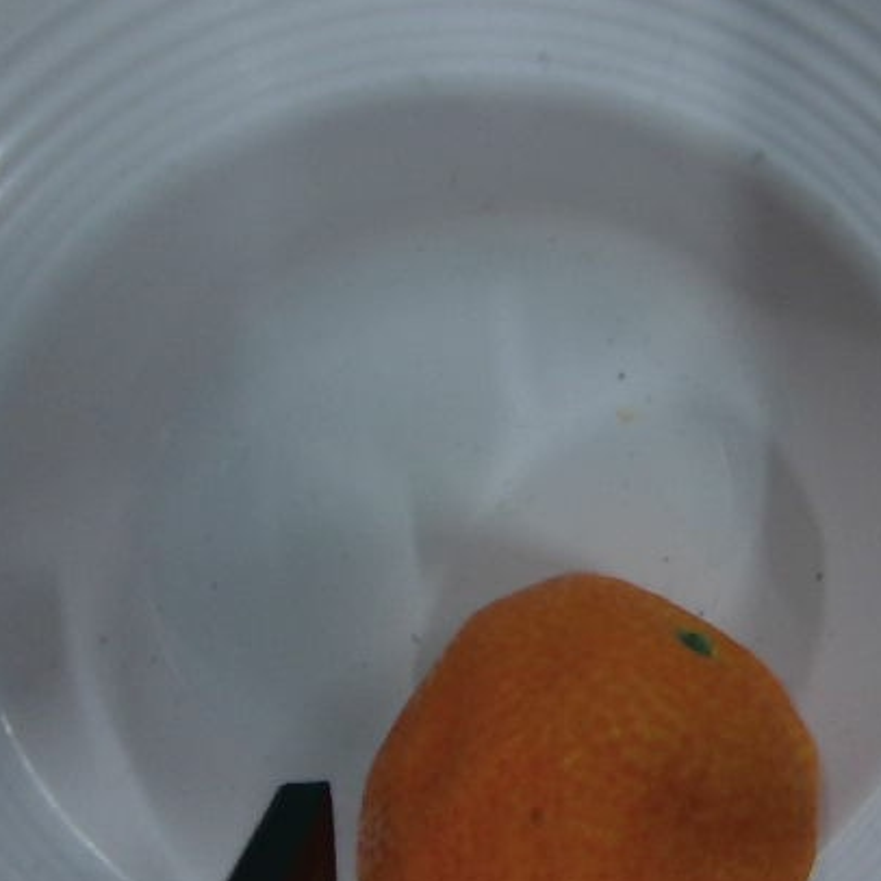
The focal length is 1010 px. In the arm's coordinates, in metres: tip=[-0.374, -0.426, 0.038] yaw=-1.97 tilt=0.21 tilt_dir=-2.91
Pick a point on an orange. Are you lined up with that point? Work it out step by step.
Orange: at (593, 788)
Spot straight below the gripper: (630, 807)
Error right in the picture ~ -0.008 m
Error up in the picture ~ 0.016 m
Picture right, in the arm's axes = (cos(yaw), sin(yaw)) = (cos(-1.97), sin(-1.97)) = (-0.389, -0.921)
Picture up, in the arm's axes = (-sin(yaw), cos(yaw)) = (0.921, -0.389)
Move = error right * picture right + error up * picture up = -0.008 * (-0.389, -0.921) + 0.016 * (0.921, -0.389) = (0.018, 0.001) m
Target = tip + move = (-0.374, -0.426) + (0.018, 0.001) = (-0.356, -0.425) m
Length of the move = sqrt(0.018**2 + 0.001**2) = 0.018 m
Lined up (within 0.02 m)? 0.018 < 0.02, so yes
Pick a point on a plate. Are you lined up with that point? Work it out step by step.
Plate: at (333, 281)
Spot straight below the gripper: (630, 807)
Error right in the picture ~ -0.043 m
Error up in the picture ~ 0.081 m
Picture right, in the arm's axes = (cos(yaw), sin(yaw)) = (cos(-1.97), sin(-1.97)) = (-0.389, -0.921)
Picture up, in the arm's axes = (-sin(yaw), cos(yaw)) = (0.921, -0.389)
Move = error right * picture right + error up * picture up = -0.043 * (-0.389, -0.921) + 0.081 * (0.921, -0.389) = (0.091, 0.008) m
Target = tip + move = (-0.374, -0.426) + (0.091, 0.008) = (-0.283, -0.418) m
Length of the move = sqrt(0.091**2 + 0.008**2) = 0.091 m
Lined up (within 0.02 m)? 0.091 >= 0.02, so no
